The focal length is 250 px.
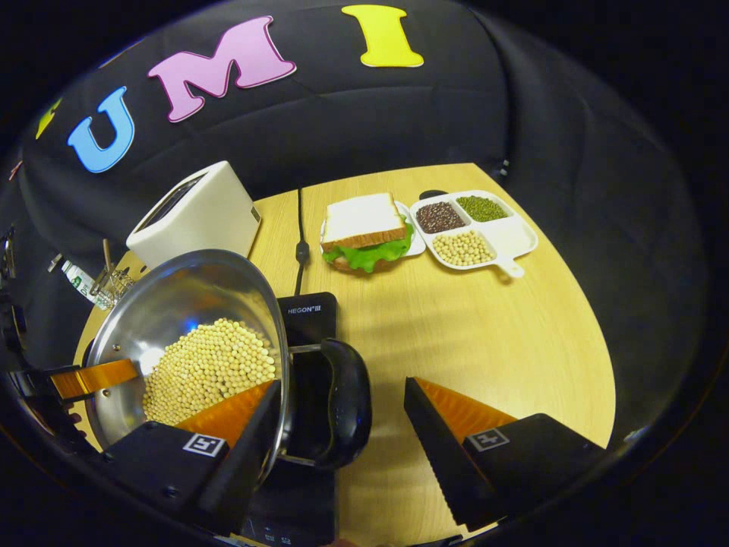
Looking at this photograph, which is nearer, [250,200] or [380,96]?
[250,200]

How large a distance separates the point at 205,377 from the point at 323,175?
640 mm

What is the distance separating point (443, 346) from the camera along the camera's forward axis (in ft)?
0.736

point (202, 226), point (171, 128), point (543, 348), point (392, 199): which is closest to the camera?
point (543, 348)

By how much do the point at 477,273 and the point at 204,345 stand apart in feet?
1.080

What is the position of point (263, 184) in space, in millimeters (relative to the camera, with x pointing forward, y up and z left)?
(627, 296, 287)

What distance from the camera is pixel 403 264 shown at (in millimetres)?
309

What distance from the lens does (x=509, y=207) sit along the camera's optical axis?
12.23 inches

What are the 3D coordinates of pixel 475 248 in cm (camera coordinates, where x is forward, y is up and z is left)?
(28.0, 3.6, -13.9)

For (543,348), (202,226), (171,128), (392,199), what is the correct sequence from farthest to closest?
(171,128) > (392,199) > (202,226) > (543,348)

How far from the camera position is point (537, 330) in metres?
0.208

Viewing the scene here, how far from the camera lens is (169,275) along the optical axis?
0.210 meters

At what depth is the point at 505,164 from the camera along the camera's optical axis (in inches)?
26.76

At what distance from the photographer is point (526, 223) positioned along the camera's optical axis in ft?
0.928

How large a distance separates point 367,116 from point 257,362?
0.665 metres

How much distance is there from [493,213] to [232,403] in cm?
38.6

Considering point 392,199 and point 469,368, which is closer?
point 469,368

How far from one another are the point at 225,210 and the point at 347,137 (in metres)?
0.424

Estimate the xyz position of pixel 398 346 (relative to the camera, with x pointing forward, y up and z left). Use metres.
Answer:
(0.234, -0.083, -0.035)

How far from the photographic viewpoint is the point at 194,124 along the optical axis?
42.7 cm

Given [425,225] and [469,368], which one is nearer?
[469,368]

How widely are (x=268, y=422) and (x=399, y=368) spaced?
14.9cm

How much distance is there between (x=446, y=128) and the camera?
0.573 meters
